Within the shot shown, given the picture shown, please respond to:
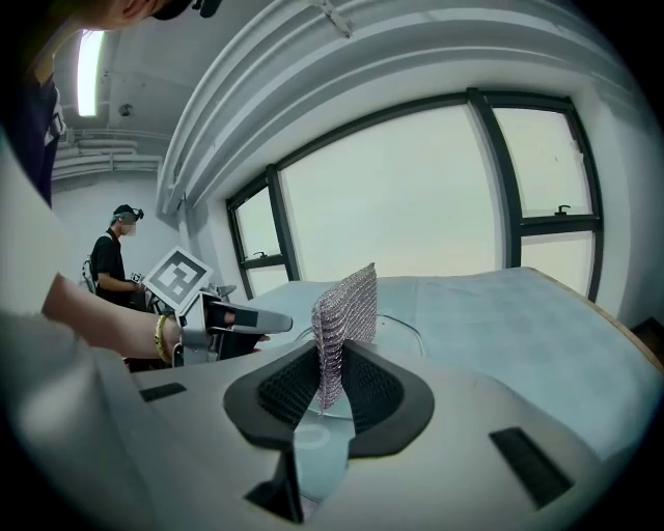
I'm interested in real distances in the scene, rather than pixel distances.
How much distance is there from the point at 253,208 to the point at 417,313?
6.090ft

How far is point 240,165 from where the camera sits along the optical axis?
3.759ft

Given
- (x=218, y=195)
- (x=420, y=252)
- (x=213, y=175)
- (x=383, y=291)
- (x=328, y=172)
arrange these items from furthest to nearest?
(x=218, y=195) > (x=213, y=175) > (x=328, y=172) > (x=420, y=252) > (x=383, y=291)

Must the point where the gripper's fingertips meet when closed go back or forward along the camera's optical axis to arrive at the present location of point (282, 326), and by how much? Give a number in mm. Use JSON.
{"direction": "forward", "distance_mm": 88}

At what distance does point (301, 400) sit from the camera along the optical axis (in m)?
0.075

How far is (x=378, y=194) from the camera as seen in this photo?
1.010 metres

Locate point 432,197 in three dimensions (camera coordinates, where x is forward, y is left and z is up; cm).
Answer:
(84.1, -63.8, 41.6)

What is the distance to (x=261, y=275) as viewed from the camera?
1823 mm

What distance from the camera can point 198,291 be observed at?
0.140 metres

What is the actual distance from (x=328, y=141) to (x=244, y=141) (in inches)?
29.57

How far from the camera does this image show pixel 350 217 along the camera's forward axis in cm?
115.2

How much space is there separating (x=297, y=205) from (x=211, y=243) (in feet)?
4.206

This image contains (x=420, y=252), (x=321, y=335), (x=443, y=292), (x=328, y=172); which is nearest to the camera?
(x=321, y=335)

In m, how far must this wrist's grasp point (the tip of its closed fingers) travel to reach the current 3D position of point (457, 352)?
0.300

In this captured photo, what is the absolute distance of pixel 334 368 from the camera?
0.095 meters

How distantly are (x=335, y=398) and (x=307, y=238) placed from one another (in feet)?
4.455

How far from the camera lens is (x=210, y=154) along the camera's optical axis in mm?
1051

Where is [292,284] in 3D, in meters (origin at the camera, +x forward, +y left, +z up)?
(1.024, 0.256, -0.140)

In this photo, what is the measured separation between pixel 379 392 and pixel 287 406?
1.91 inches

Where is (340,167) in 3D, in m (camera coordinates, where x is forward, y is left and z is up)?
(1.090, -0.079, 0.739)

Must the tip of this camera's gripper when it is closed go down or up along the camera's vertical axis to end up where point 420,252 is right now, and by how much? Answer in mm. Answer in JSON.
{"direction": "up", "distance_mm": 128}

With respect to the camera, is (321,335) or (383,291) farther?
(383,291)

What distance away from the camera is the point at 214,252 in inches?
66.93

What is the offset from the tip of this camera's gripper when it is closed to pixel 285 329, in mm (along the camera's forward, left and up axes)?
(89, 52, -34)

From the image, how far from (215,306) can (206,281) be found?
1.21 inches

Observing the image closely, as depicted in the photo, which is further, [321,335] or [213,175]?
[213,175]

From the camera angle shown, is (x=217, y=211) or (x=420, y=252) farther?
(x=217, y=211)
